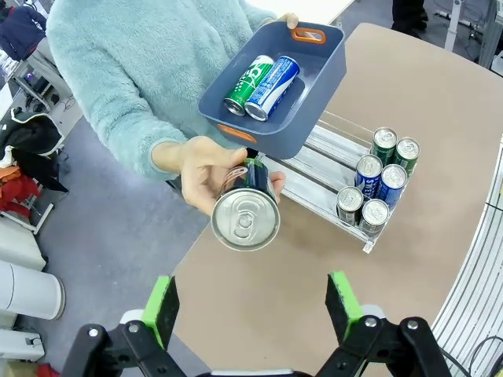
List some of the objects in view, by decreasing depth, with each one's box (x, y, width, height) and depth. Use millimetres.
1. red cloth: [0, 175, 39, 42]; 1804 mm
2. white cylindrical bin: [0, 261, 64, 59]; 1513 mm
3. green soda can: [371, 127, 26, 40]; 531 mm
4. green soda can: [224, 55, 50, 61]; 523 mm
5. silver soda can: [336, 186, 28, 40]; 523 mm
6. blue soda can: [355, 154, 28, 45]; 518 mm
7. green soda can: [394, 137, 26, 40]; 506 mm
8. silver soda can: [361, 199, 29, 39]; 498 mm
9. blue soda can: [377, 164, 30, 46]; 496 mm
10. blue soda can: [244, 56, 55, 66]; 490 mm

